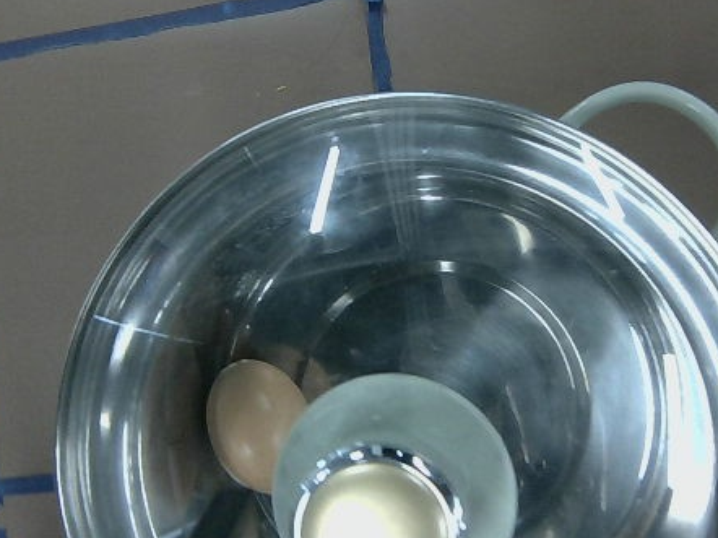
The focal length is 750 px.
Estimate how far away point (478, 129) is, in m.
0.25
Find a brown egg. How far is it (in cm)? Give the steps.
Pixel: (255, 403)
Edge pixels: (227, 472), (271, 365)
Apparent size = √((271 − 227)² + (472 − 365)²) = 116 px
Actual size ≈ 4.7 cm
Distance = focal length × actual size / apparent size = 750 × 4.7 / 116 = 30.4 cm
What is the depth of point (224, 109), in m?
0.40
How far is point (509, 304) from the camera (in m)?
0.34
